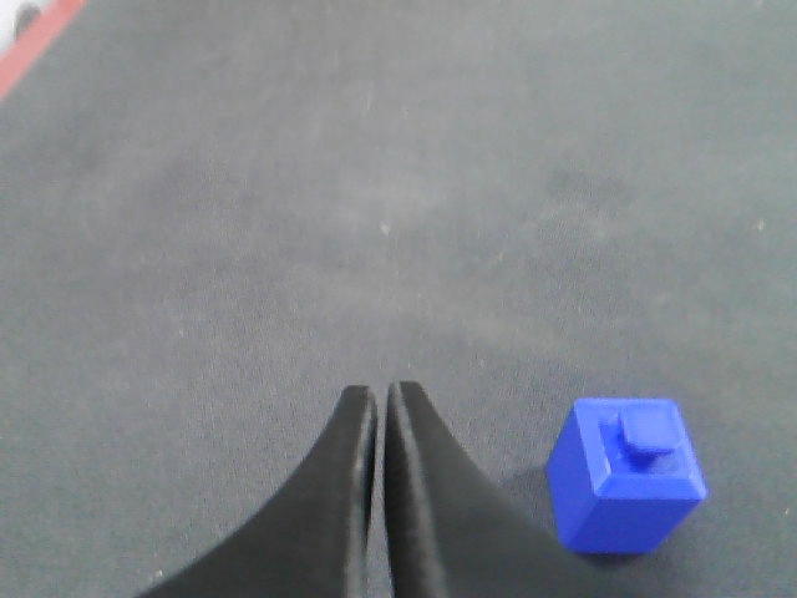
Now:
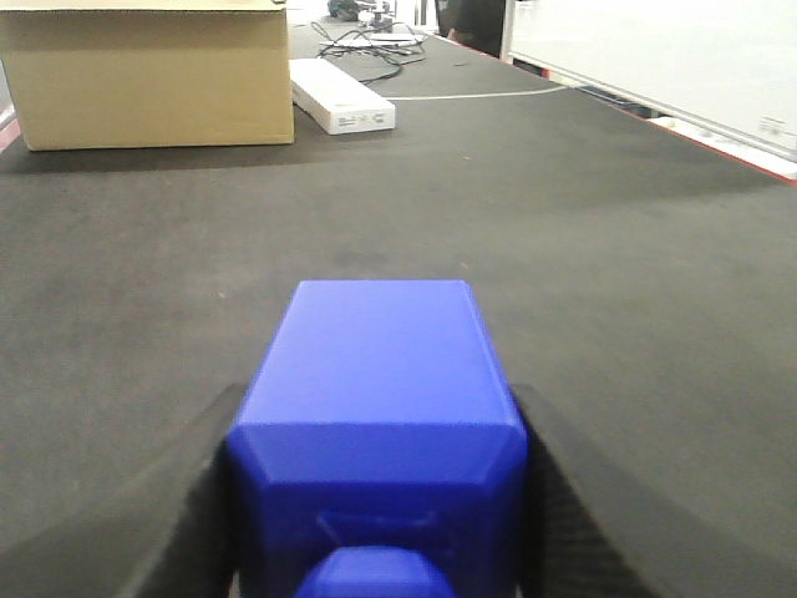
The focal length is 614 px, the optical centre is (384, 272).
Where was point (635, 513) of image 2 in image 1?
on the gripper
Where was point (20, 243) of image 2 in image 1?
[142, 94]
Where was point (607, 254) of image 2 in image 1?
out of view
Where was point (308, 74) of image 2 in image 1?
out of view
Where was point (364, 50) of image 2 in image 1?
out of view
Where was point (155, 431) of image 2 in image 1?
[276, 485]
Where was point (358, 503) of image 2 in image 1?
moved
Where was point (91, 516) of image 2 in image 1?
on the gripper
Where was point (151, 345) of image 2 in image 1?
[284, 309]
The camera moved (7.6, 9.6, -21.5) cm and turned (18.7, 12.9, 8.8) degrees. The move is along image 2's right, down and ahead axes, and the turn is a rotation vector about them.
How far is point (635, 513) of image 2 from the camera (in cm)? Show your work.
Same point in image 1: it moves with the camera, so can't triangulate
Estimated depth ≈ 7.7 cm
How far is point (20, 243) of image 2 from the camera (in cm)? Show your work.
Same point in image 1: (142, 94)
Lens distortion: small
Without the rotation = (142, 94) rotated by (-18.7, -12.9, -8.8) degrees = (-37, 344)
Shift in y = 344 - 243 = 101 px
Pixels from centre = 344 - 272 = 72 px
Depth = (focal length × move down - pixels from centre × move ahead) / shift = (614 × 9.6 - 72 × (-21.5)) / 101 = (5894.4 - (-1548)) / 101 = 7442.4 / 101 = 73.7 cm
